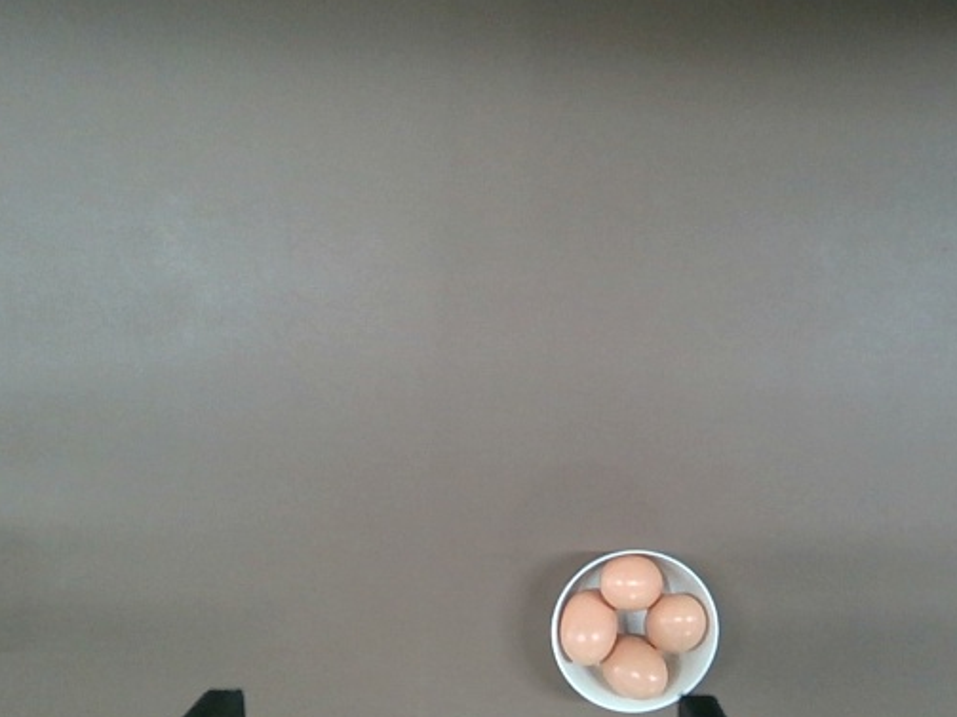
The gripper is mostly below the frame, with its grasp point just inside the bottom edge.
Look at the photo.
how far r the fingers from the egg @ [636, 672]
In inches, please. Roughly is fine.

15

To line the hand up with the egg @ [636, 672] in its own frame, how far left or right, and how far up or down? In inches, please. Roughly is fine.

right 4 and down 6

